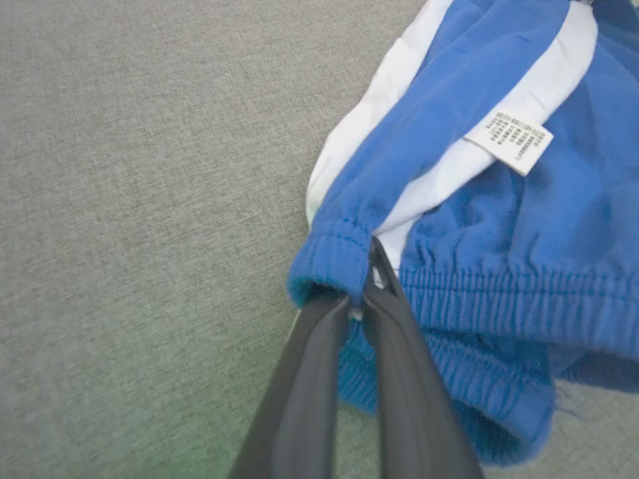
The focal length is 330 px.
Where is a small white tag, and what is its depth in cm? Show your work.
Location: (516, 140)
Edge pixels: (483, 119), (540, 156)
Apparent span = √((540 - 483)² + (156 - 119)²) = 68 px
True span ≈ 2.6 cm
Distance from the camera = focal length × true span / apparent span = 330 × 2.6 / 68 = 12.6 cm
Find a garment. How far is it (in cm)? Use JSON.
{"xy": [489, 253], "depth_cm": 10.8}
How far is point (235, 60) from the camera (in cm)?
16.1
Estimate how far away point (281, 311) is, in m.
0.114
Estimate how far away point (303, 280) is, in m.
0.084
